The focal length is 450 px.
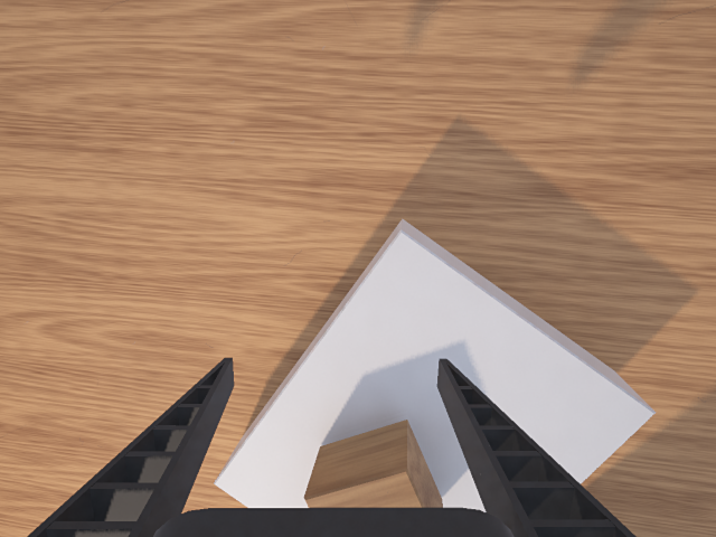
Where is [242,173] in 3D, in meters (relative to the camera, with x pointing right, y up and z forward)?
(-0.059, 0.048, 0.229)

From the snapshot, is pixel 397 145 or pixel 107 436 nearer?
pixel 397 145

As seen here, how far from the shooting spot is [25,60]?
228 millimetres

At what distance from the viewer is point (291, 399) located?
0.208 m

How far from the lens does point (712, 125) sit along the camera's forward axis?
0.661 feet

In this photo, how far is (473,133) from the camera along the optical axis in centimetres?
21.3

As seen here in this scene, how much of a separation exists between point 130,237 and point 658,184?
0.264 meters

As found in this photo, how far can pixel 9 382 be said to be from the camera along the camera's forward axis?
0.897ft

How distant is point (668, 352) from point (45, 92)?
1.121 feet

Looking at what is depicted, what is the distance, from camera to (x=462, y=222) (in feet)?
0.729

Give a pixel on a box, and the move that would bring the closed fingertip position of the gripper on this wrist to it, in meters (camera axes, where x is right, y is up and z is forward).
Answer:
(398, 379), offset (0.025, -0.015, 0.053)

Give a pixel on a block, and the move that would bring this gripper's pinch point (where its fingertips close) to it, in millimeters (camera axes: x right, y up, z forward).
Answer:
(373, 472), offset (13, -45, 28)

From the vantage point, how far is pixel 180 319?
0.823 ft

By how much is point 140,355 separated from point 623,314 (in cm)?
26.0

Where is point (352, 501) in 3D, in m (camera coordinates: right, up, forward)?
(-0.002, -0.090, 0.175)

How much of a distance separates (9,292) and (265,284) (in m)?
0.155

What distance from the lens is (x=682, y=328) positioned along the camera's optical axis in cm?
22.2
